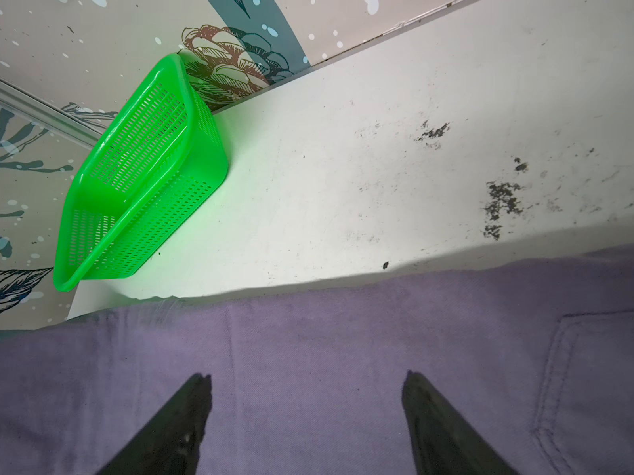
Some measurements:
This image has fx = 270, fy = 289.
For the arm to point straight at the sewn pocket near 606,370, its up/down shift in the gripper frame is 5.5 cm down.
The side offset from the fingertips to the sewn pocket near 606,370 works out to 18.4 cm right.
